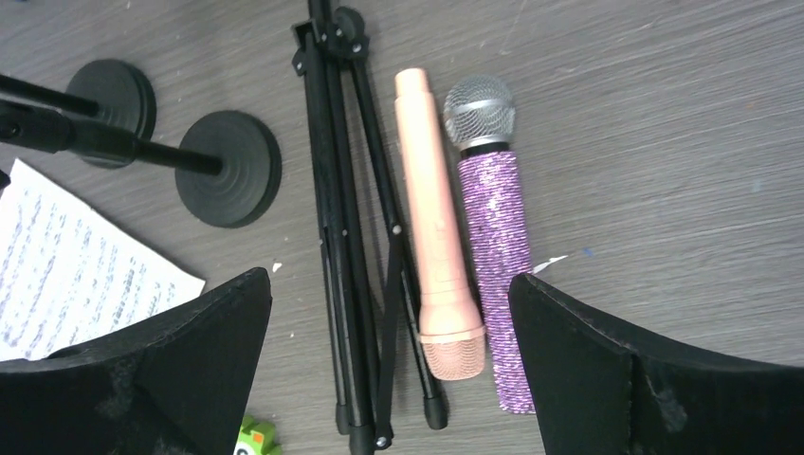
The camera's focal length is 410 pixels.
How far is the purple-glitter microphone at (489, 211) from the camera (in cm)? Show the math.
True size ≈ 23.2 cm
Edges: (475, 77), (511, 412)
Size in the image = √((511 − 475)² + (412 − 77)²) = 337 px
Distance = focal length × true size / size in the image = 410 × 23.2 / 337 = 28.2 cm
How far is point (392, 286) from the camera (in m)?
0.312
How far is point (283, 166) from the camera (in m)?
0.368
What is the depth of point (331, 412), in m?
0.354
